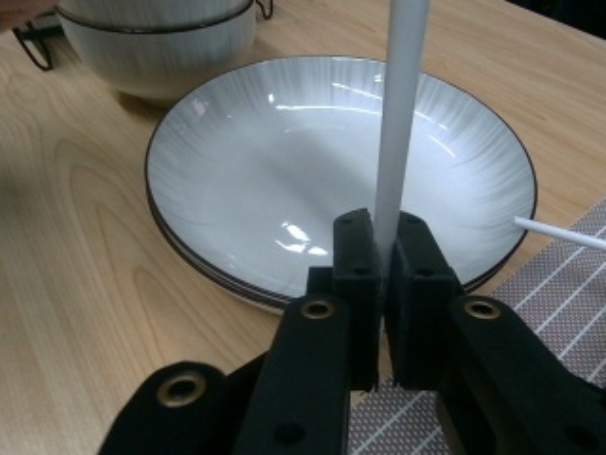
Query: depth of the spot at pixel 326,109
[mm]
Result: 256
Query: Find the distance between the chopstick seen at 400,114 and the plate seen at 311,160. [mm]
Result: 164
Query: How far is the spot at pixel 146,273 located from the spot at pixel 103,287? [mm]
Result: 18
Query: Check whether the distance from the camera to the plate seen at 311,160 is below 500 mm. Reply YES or NO.
Result: YES.
Query: Can you tell how far the chopstick seen at 400,114 is from the camera? [mm]
Result: 70
